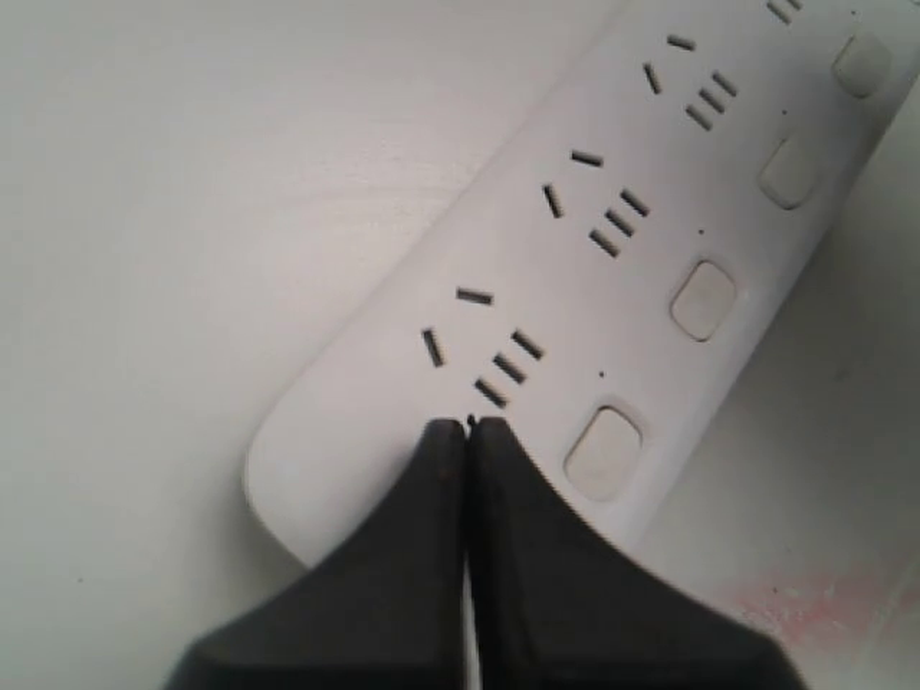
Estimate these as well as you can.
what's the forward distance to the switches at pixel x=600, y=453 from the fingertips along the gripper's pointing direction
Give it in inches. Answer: 0.9 in
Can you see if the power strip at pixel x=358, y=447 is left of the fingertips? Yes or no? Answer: yes
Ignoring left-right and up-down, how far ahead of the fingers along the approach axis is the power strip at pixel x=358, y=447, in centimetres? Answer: 1.2 cm
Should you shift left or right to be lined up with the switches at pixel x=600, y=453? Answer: right
